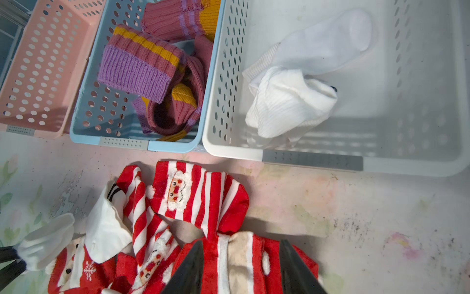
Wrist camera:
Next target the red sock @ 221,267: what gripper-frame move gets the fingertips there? left 0.020 m, down 0.117 m and forward 0.058 m
